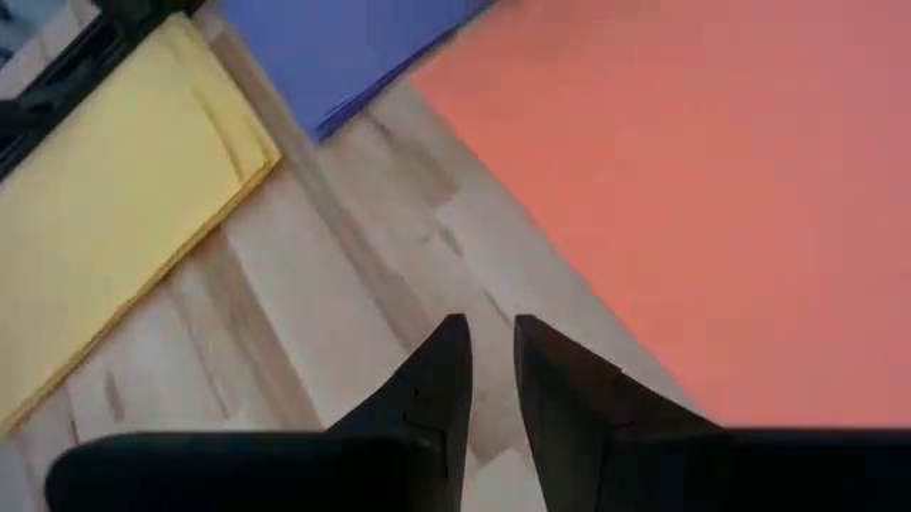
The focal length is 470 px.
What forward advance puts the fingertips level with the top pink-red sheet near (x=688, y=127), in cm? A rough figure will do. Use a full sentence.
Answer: The approach-axis offset between the TCP and the top pink-red sheet near (x=688, y=127) is 16 cm.
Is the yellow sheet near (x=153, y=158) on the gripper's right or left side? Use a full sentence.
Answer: To reach the yellow sheet near (x=153, y=158), the hand has to go left.
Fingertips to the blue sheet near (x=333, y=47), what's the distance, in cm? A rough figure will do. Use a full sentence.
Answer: The blue sheet near (x=333, y=47) lies roughly 32 cm from the fingertips.
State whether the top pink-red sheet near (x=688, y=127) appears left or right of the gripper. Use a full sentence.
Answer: In the photo, the top pink-red sheet near (x=688, y=127) is found to the right of the gripper.
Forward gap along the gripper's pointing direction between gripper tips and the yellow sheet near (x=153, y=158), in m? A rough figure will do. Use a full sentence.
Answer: The along-axis distance from the fingertips to the yellow sheet near (x=153, y=158) works out to 0.29 m.
